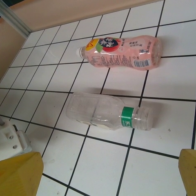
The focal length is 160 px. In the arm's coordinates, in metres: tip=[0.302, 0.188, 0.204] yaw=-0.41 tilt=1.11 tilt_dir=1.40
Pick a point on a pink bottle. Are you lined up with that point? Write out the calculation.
Pink bottle: pixel (120, 51)
Spot straight below the gripper: (165, 188)
Offset right in the image ≈ -0.029 m
Offset up in the image ≈ 0.249 m
Image right, in the arm's axes = (cos(yaw), sin(yaw)) = (cos(-0.41), sin(-0.41)) = (0.917, -0.399)
Image up, in the arm's axes = (-sin(yaw), cos(yaw)) = (0.399, 0.917)
Move = offset right * image right + offset up * image up = -0.029 * (0.917, -0.399) + 0.249 * (0.399, 0.917) = (0.073, 0.240) m
New position = tip + move = (0.302, 0.188) + (0.073, 0.240) = (0.375, 0.428) m
Length of the move = sqrt(0.073^2 + 0.240^2) = 0.251 m
Lined up (within 0.02 m)? 0.251 >= 0.02, so no
